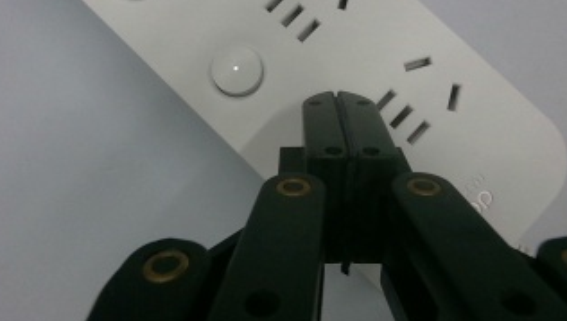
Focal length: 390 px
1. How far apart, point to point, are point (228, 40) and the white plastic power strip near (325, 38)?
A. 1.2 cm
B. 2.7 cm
B
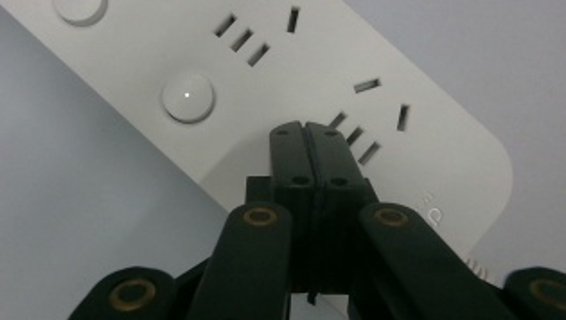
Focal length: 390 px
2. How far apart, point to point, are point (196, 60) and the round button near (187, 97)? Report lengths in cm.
1.2 cm
